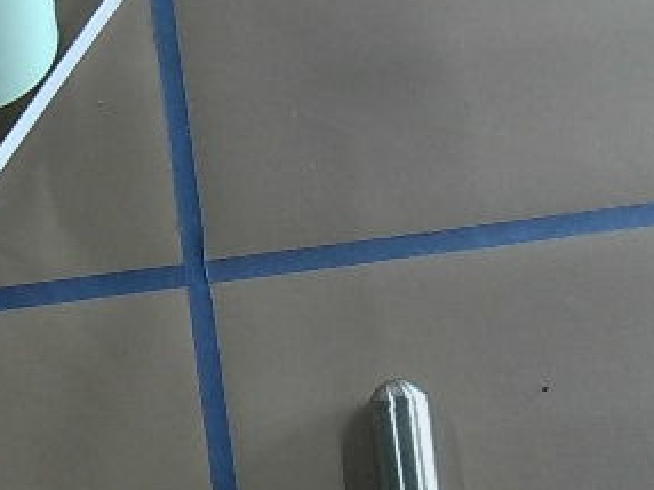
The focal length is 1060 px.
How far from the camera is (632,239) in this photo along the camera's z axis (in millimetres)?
461

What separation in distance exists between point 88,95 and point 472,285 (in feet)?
0.591

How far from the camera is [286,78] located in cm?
46.3

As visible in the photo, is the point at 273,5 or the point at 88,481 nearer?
the point at 88,481

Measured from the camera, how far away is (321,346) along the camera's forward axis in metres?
0.438

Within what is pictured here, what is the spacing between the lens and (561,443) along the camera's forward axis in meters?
0.439

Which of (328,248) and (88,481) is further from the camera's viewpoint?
(328,248)

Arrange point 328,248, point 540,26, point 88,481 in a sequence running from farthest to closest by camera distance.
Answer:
point 540,26, point 328,248, point 88,481

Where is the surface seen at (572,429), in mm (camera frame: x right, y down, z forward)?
(100, 76, 440)

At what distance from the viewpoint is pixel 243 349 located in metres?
0.435

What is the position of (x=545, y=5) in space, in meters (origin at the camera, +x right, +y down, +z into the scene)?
(0.092, -0.101, 0.481)

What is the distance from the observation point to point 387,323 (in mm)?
443

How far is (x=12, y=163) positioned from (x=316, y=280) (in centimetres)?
13.7

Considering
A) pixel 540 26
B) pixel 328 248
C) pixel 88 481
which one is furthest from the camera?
pixel 540 26

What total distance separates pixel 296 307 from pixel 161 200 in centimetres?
7.2

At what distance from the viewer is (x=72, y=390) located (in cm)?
42.4

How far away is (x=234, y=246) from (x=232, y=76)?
73mm

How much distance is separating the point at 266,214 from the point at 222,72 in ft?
0.211

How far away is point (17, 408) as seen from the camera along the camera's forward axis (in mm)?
420

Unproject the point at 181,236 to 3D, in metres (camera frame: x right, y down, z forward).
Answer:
(-0.061, -0.003, 0.443)

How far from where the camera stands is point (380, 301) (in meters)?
0.445

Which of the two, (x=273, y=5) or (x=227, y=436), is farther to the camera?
(x=273, y=5)

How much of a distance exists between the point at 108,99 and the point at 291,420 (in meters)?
0.156
